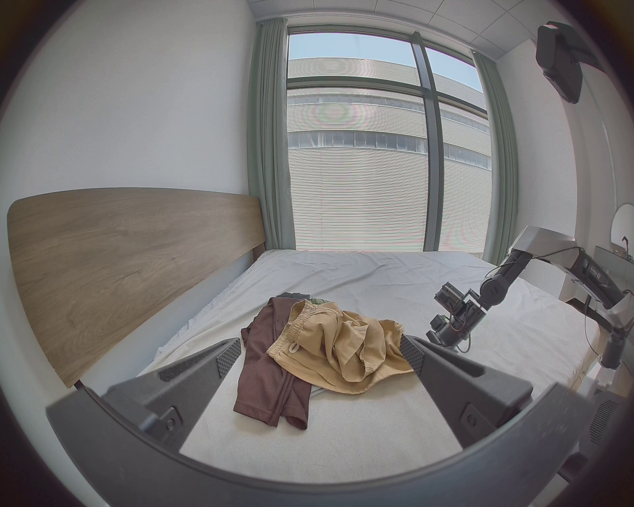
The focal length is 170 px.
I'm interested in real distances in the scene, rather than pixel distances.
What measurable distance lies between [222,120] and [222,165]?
303mm

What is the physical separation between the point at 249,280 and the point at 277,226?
2.215ft

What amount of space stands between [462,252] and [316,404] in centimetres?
189.3

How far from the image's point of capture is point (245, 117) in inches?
44.34

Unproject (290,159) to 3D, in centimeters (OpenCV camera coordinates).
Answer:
(-24.1, -83.9, 140.5)

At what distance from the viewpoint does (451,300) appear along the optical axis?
33.2cm

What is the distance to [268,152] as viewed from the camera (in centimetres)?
123.4

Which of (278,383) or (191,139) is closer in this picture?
(278,383)

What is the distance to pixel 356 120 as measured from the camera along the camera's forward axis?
51.25 inches

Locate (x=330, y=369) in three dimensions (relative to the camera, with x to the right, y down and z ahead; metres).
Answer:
(0.030, 0.273, 0.355)

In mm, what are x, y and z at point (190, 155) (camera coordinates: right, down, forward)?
(-586, -452, 613)

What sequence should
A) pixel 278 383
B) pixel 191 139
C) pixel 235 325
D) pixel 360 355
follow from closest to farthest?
1. pixel 278 383
2. pixel 360 355
3. pixel 235 325
4. pixel 191 139

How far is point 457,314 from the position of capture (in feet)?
1.019

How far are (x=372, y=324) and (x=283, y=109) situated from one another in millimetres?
1615

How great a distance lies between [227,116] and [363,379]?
4.884ft

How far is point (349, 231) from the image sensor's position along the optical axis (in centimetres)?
155.2

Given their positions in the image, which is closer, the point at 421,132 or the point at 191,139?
the point at 191,139

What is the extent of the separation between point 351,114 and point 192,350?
1.911 meters

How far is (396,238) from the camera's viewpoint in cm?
157.7

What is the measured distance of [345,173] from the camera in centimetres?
142.9

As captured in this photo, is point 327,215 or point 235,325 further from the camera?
point 327,215

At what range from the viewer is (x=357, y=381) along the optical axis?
32.4 cm

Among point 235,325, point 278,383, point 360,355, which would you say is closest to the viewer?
point 278,383
